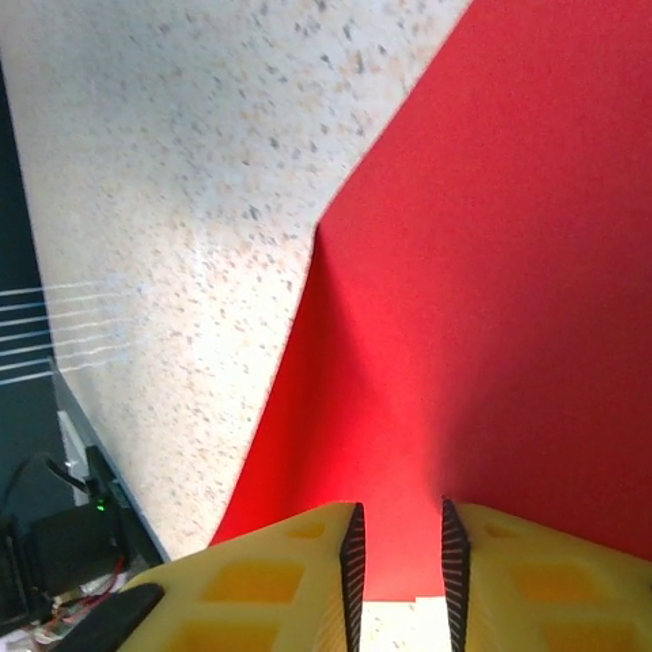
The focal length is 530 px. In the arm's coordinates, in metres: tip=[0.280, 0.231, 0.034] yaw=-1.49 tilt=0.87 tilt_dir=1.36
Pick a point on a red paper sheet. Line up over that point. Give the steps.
Red paper sheet: pixel (561, 326)
Spot straight below the gripper: (484, 485)
Gap right in the picture ≈ 0.015 m
Gap up in the picture ≈ 0.035 m
Picture right, in the arm's axes = (cos(yaw), sin(yaw)) = (cos(-1.49), sin(-1.49)) = (0.081, -0.997)
Picture up, in the arm's axes = (-sin(yaw), cos(yaw)) = (0.997, 0.081)
Move = gap right · picture right + gap up · picture up = 0.015 · (0.081, -0.997) + 0.035 · (0.997, 0.081) = (0.036, -0.012) m
New position = tip + move = (0.280, 0.231) + (0.036, -0.012) = (0.316, 0.219) m
Distance to move = √(0.036² + (-0.012)²) = 0.038 m
Already lined up (within 0.02 m)? 0.038 ≥ 0.02, so no
